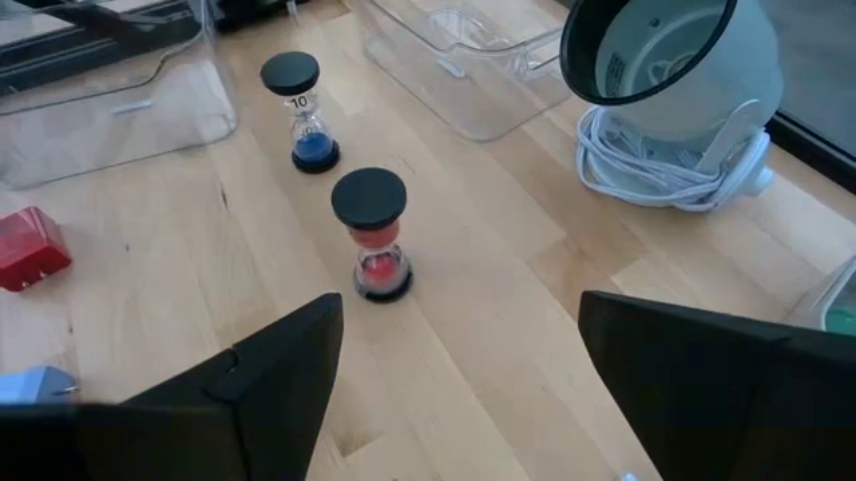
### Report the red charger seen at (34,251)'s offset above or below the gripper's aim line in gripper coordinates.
Down: 7.3 centimetres.

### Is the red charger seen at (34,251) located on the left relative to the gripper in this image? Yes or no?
Yes.

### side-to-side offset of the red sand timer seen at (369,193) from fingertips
Left: 4.6 centimetres.

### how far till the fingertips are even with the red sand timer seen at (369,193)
16.5 centimetres.

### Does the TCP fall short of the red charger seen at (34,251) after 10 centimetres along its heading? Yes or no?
Yes.

